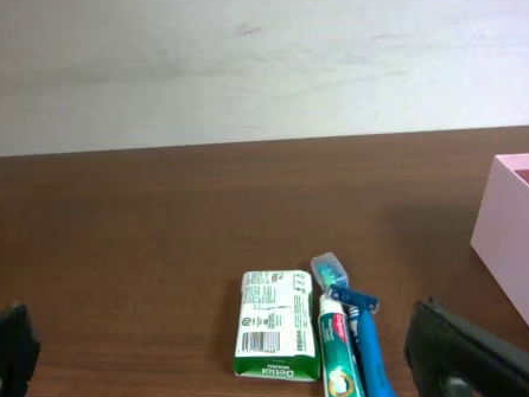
Input: How far into the scene is the toothpaste tube at pixel [337, 362], counting from the camera?
Output: 25.0 cm or so.
Input: In which lateral direction, left or right, does the toothpaste tube at pixel [337, 362] sit relative to the gripper?
Output: The answer is right.
Input: How far above or below the gripper's pointing line does the toothpaste tube at pixel [337, 362] sit in the in-hand camera?
Output: Jog 14.1 cm down.
